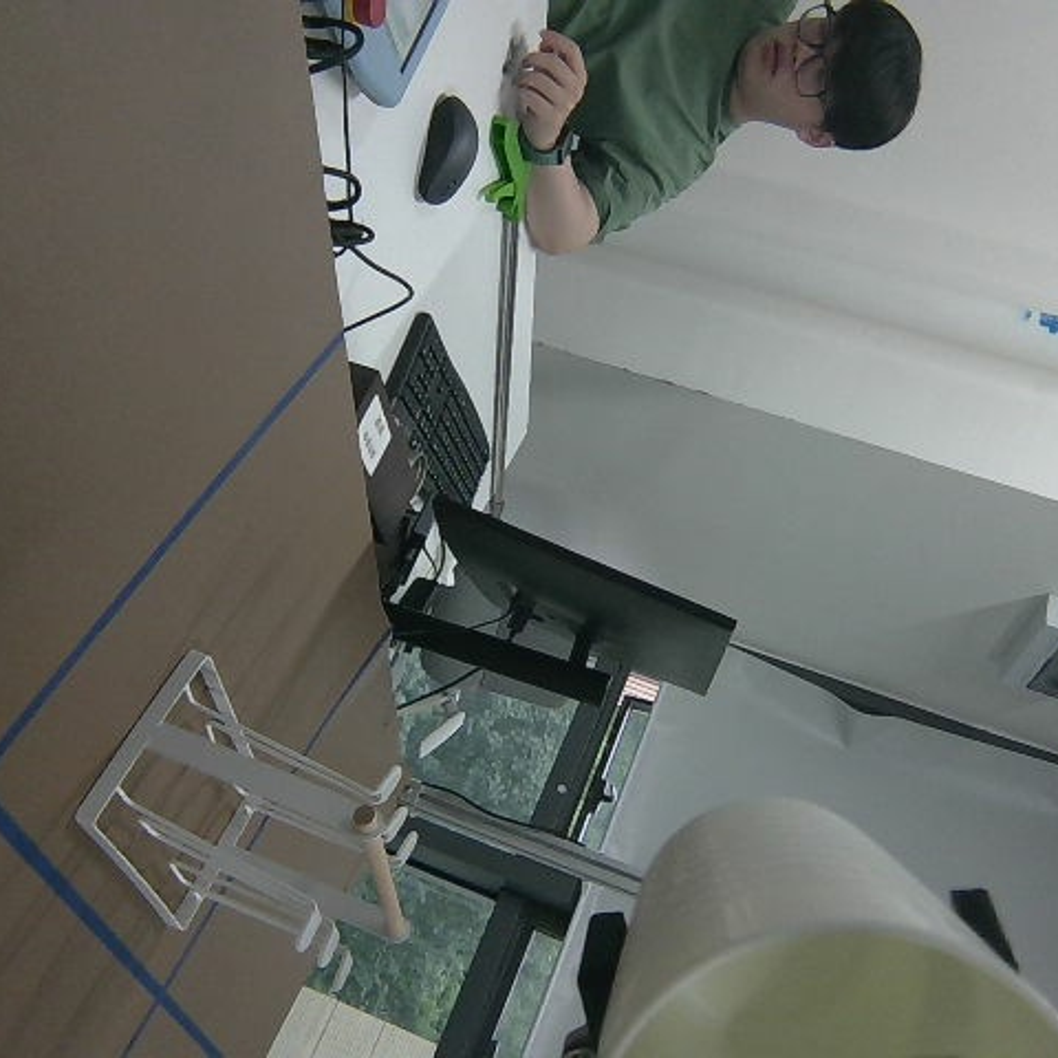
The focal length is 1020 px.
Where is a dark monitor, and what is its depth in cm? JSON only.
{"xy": [624, 618], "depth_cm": 106.4}
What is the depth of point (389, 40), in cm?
83.7
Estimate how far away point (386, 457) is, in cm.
103.5
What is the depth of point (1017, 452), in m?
2.274
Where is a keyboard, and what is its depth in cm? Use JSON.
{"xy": [433, 402], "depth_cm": 125.5}
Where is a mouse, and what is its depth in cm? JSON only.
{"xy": [452, 137], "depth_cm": 103.8}
